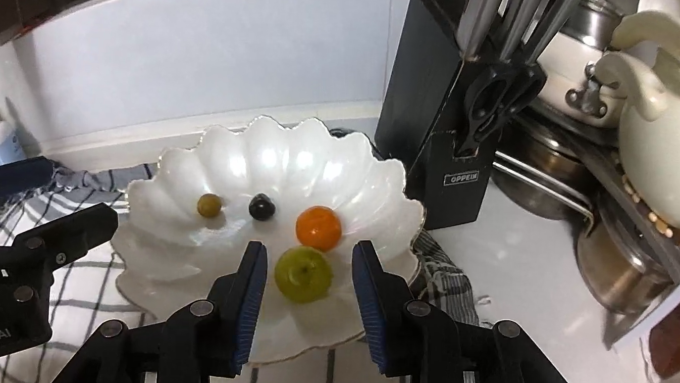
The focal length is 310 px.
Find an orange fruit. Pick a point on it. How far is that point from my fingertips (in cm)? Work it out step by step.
Where the fingertips would meet: at (312, 251), depth ~ 12.9 cm
Orange fruit: at (318, 227), depth ~ 28.2 cm
Forward = object depth - fingertip depth = 28.2 - 12.9 = 15.3 cm
Right of the fingertips ~ 0.7 cm
Down from the fingertips ~ 2.1 cm
Distance = sqrt(forward**2 + right**2 + down**2) = sqrt(15.3**2 + 0.7**2 + 2.1**2) = 15.5 cm
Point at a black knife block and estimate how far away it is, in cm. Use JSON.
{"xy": [441, 106], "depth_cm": 22.9}
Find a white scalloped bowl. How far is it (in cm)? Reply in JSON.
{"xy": [184, 262], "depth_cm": 28.4}
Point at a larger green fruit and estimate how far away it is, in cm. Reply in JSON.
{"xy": [304, 274], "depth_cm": 23.9}
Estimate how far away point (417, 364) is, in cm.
6.2
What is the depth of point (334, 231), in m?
0.284
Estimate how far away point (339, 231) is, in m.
0.286
